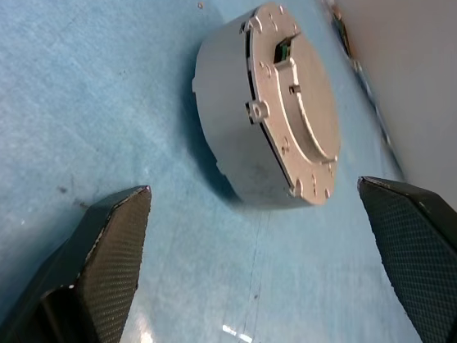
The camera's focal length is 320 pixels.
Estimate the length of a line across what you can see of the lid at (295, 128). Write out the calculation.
True size ≈ 10.2 cm
Edge pixels: (273, 2), (309, 202)
Size in the image = √((309 - 273)² + (202 - 2)²) = 203 px
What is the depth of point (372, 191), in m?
0.098
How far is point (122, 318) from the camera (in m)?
0.081
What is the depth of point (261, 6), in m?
0.150
